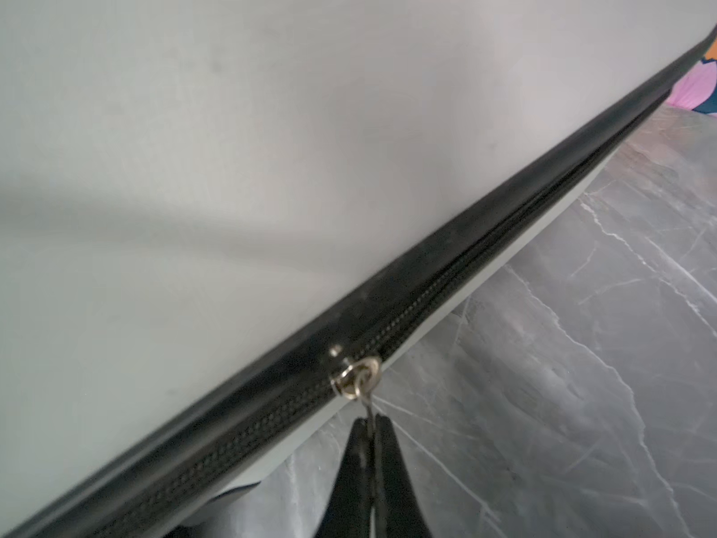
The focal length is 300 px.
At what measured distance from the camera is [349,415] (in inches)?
7.11

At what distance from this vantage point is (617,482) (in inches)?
5.93

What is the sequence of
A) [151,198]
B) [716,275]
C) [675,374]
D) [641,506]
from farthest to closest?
1. [716,275]
2. [675,374]
3. [641,506]
4. [151,198]

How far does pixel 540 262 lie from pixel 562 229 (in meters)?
0.038

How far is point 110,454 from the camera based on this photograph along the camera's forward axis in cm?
6.2

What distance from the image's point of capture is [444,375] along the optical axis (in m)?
0.185

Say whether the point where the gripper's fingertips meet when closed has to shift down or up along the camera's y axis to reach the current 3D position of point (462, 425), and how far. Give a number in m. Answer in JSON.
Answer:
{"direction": "down", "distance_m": 0.035}

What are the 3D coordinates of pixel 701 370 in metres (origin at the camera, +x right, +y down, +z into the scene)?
(0.201, 0.056, 0.169)

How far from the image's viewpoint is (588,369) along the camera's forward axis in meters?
0.177

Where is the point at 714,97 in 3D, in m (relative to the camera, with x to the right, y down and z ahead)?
(0.357, -0.162, 0.281)

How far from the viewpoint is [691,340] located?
17.8 cm

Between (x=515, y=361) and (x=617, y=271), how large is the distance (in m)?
0.102

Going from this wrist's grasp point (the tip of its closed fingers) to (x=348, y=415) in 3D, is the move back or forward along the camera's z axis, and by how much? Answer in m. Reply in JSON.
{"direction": "forward", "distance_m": 0.085}

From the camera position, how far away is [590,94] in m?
0.083

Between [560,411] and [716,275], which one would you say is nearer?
[560,411]

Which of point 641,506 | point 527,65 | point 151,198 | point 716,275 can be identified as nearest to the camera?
point 151,198

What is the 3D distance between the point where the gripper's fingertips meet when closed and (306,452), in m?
0.097

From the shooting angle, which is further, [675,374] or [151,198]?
[675,374]

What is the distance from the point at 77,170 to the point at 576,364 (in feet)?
0.747

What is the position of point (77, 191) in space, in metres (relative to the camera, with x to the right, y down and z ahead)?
(-0.034, -0.009, 0.038)

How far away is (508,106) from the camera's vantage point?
6.4cm

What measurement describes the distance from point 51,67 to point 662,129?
410 millimetres

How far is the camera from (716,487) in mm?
144

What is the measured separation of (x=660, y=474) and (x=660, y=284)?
11.3 centimetres

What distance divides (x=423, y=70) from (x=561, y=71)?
45 mm

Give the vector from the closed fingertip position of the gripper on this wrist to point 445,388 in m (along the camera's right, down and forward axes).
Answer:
(0.050, 0.020, 0.086)

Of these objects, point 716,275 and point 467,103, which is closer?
point 467,103
